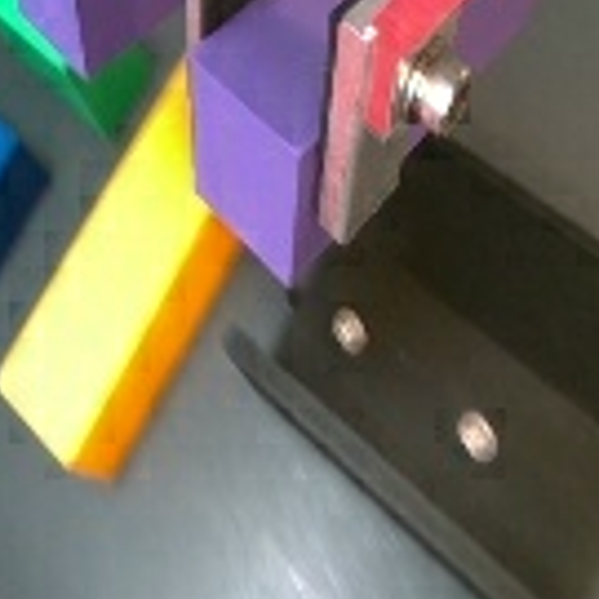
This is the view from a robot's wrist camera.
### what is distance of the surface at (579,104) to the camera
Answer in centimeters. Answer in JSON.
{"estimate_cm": 26.8}

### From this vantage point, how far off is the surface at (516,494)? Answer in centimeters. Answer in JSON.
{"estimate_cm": 23.3}

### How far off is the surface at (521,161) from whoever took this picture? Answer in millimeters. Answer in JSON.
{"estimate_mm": 266}

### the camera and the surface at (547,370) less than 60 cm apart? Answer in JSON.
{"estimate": true}

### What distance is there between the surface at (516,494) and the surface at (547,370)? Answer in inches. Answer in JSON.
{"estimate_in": 1.3}

